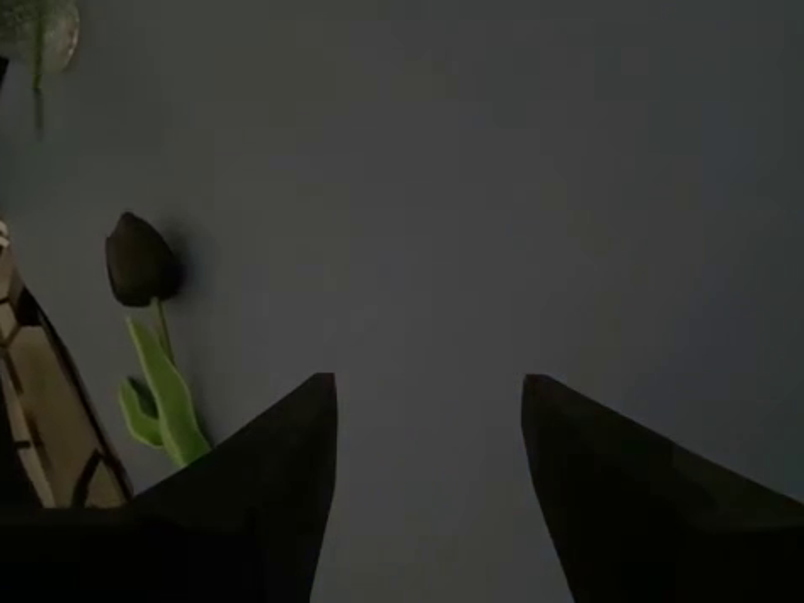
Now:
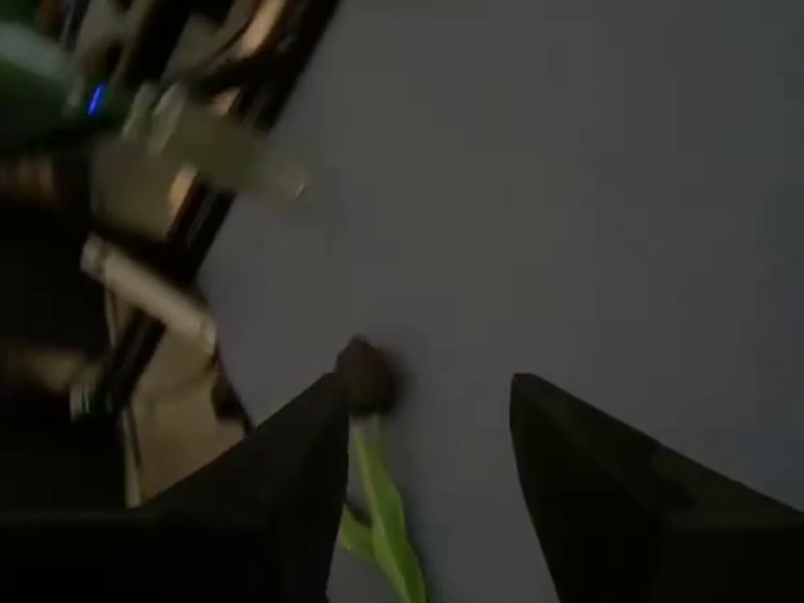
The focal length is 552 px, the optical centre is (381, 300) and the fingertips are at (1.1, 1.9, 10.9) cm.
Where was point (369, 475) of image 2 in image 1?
[147, 361]
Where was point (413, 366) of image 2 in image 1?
[195, 246]
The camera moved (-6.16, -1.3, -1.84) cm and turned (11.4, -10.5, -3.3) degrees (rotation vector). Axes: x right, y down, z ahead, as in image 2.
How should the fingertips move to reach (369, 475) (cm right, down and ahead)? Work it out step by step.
Match in image 1: (147, 361)
Lens distortion: small
Corrected for the turn = (147, 361) rotated by (-11.4, 10.5, 3.3) degrees = (246, 459)
Parallax in x = 246 − 369 = -123 px
Pixels from centre = 246 − 381 = -135 px
Depth = (focal length × move right − pixels from centre × move ahead) / parallax = (552 × (-6.16) − (-135) × (-1.84)) / (-123) = (-3400.32 − 248.4) / (-123) = -3648.72 / (-123) = 29.7 cm
Right of the camera = (x − centre x) × depth / focal length = (369 − 381) × 29.7 / 552 = -0.6 cm
Down from the camera = (y − centre y) × depth / focal length = (475 − 300) × 29.7 / 552 = 9.4 cm
From the fingertips = (right, down, depth) − fingertips = (-0.6, 9.4, 29.7) − (1.1, 1.9, 10.9) = (-1.7, 7.5, 18.8) cm
Is that point where the fingertips would close? no
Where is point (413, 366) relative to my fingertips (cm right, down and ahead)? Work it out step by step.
Match in image 1: (195, 246)
Lens distortion: small
Corrected for the turn = (195, 246) rotated by (-11.4, 10.5, 3.3) degrees = (303, 349)
Parallax in x = 303 − 413 = -110 px
Pixels from centre = 303 − 381 = -78 px
Depth = (focal length × move right − pixels from centre × move ahead) / parallax = (552 × (-6.16) − (-78) × (-1.84)) / (-110) = (-3400.32 − 143.52) / (-110) = -3543.84 / (-110) = 32.2 cm
Right of the camera = (x − centre x) × depth / focal length = (413 − 381) × 32.2 / 552 = 1.9 cm
Down from the camera = (y − centre y) × depth / focal length = (366 − 300) × 32.2 / 552 = 3.9 cm
From the fingertips = (right, down, depth) − fingertips = (1.9, 3.9, 32.2) − (1.1, 1.9, 10.9) = (0.8, 2.0, 21.3) cm
Is that point where the fingertips would close? no
